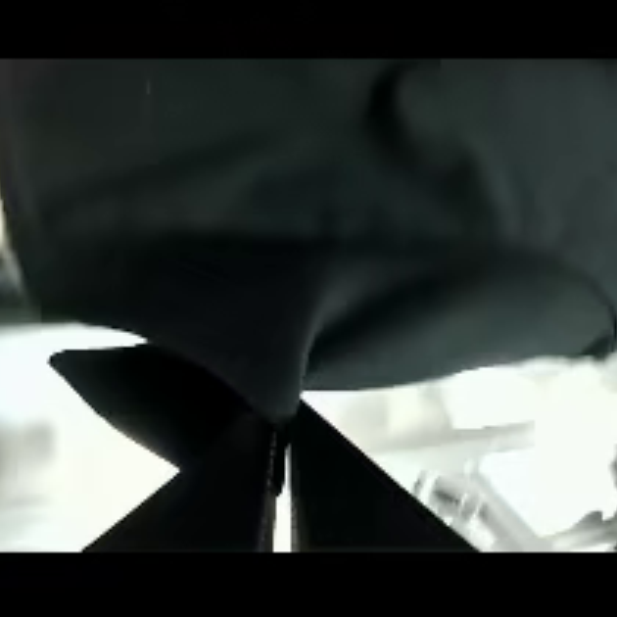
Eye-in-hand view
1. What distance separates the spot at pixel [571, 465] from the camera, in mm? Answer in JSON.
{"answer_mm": 519}
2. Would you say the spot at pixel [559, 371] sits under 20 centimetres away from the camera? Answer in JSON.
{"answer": false}
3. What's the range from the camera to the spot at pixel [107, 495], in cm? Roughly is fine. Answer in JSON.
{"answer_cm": 34}
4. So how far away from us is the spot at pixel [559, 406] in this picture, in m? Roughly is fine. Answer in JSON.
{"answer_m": 0.48}
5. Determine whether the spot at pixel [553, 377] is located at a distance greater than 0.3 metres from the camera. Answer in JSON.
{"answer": true}
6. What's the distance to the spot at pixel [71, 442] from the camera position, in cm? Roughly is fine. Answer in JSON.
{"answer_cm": 32}
